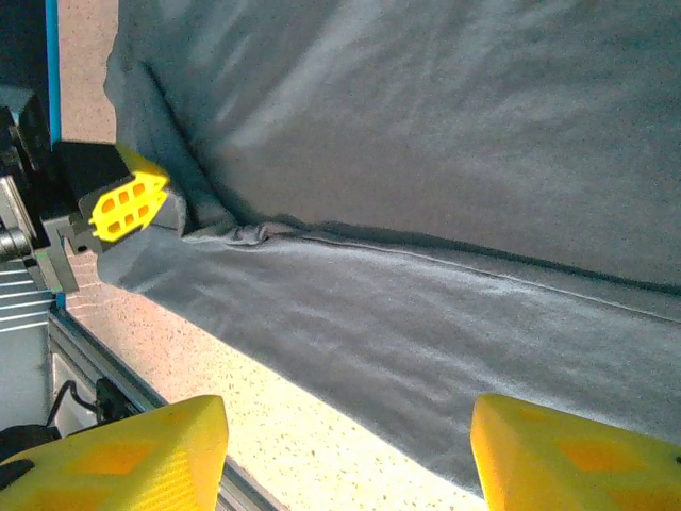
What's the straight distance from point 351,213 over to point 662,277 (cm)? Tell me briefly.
Somewhere around 15.4 cm.
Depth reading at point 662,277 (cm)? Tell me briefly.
It's 15.9 cm away.
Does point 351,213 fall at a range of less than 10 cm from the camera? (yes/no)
No.
